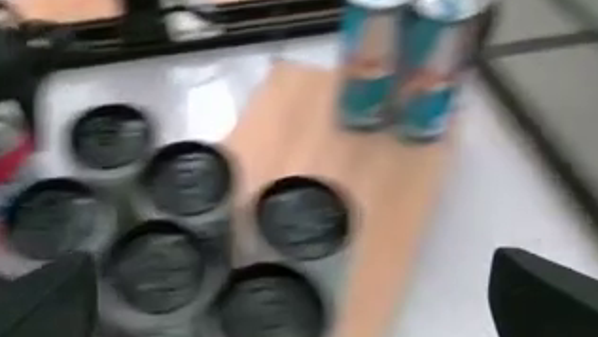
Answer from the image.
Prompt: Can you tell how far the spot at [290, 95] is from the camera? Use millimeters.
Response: Estimated at 620mm.

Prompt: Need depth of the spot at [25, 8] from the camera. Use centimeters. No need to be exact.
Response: About 76cm.

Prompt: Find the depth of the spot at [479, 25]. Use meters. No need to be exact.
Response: Close to 0.51m.

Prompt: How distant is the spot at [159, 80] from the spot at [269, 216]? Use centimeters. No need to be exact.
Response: Around 44cm, point to point.

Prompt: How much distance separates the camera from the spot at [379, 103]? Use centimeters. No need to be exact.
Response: About 57cm from the camera.

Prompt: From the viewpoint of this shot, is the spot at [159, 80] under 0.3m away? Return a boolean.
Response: false

